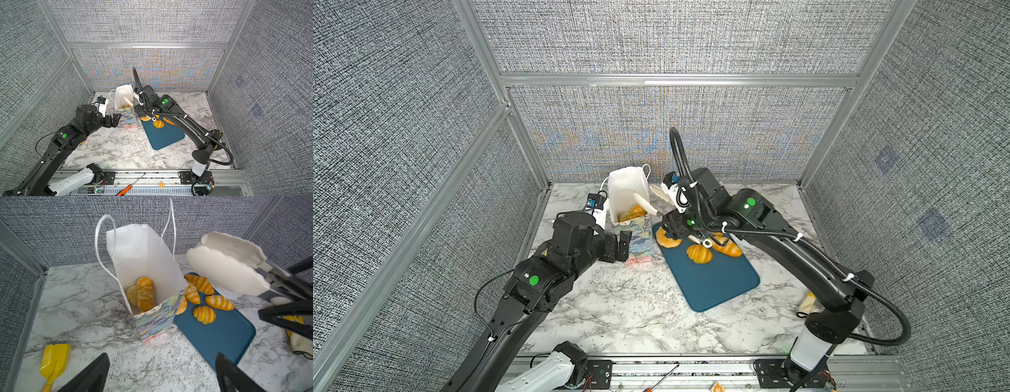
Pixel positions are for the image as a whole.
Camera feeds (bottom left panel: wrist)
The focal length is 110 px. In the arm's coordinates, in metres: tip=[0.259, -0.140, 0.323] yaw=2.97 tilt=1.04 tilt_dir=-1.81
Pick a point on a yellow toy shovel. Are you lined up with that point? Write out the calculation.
Yellow toy shovel: pixel (54, 359)
Where the gripper would land if lowered straight down: (148, 368)
Offset right in the image ~ -0.286 m
Offset up in the image ~ 0.023 m
Image right, in the arm's axes = (cos(yaw), sin(yaw)) = (cos(2.97), sin(2.97)) = (-0.985, 0.171)
Image up, in the arm's axes = (-sin(yaw), cos(yaw)) = (-0.171, -0.985)
Move = offset right * image right + offset up * image up = -0.286 * (-0.985, 0.171) + 0.023 * (-0.171, -0.985) = (0.278, -0.072) m
New position = tip + move = (0.259, -0.140) + (0.278, -0.072) = (0.537, -0.212) m
Length of the move = sqrt(0.278**2 + (-0.072)**2) = 0.287 m
Lined up (within 0.02 m)? 0.287 >= 0.02, so no
